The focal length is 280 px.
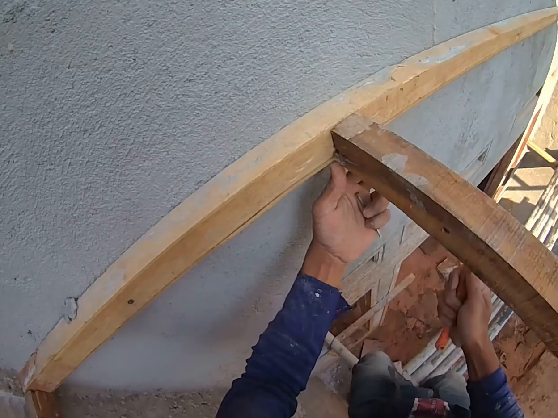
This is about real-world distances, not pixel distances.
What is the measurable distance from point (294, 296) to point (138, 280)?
0.214 metres

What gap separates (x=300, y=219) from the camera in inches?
17.40

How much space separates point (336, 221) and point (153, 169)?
0.223 metres

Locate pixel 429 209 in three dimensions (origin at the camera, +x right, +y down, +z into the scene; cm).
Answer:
(13.0, -0.1, 21.5)

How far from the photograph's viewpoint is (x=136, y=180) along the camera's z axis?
237 mm

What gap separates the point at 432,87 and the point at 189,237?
1.240 ft

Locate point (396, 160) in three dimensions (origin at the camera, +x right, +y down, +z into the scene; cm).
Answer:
(10.5, -4.6, 23.0)

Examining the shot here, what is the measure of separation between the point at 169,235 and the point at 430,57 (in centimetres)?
40.9

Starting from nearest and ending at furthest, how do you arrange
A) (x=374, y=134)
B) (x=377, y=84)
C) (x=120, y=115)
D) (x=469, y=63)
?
(x=120, y=115)
(x=374, y=134)
(x=377, y=84)
(x=469, y=63)

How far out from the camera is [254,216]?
30.5 cm

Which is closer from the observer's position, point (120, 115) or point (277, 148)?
point (120, 115)

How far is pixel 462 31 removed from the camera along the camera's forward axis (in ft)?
1.081

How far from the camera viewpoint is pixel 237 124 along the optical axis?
0.864 feet

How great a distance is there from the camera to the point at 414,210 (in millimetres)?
237

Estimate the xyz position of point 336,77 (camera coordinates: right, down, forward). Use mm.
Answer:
(62, -152, 286)

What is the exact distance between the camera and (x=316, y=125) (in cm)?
28.2

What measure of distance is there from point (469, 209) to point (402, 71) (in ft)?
0.705

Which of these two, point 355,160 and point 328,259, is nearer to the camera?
point 355,160

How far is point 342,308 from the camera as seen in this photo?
1.318 ft

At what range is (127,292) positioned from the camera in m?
0.258

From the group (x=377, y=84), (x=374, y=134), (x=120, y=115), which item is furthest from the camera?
(x=377, y=84)

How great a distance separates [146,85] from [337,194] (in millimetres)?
248
